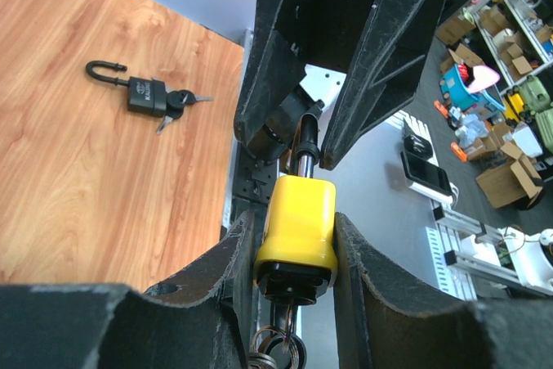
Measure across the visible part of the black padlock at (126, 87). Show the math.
Real size ≈ 11.2 cm
Endpoints: (86, 70), (165, 105)
Size in the image = sqrt((165 - 86)^2 + (105 - 70)^2) = 86 px
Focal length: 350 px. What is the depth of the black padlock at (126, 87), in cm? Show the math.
Depth = focal length * real size / size in the image = 350 * 11.2 / 86 = 45.6 cm
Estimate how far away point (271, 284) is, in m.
0.12
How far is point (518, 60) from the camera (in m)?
3.77
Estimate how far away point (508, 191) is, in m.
2.97
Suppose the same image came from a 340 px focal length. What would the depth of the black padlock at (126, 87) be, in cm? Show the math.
Depth = focal length * real size / size in the image = 340 * 11.2 / 86 = 44.3 cm
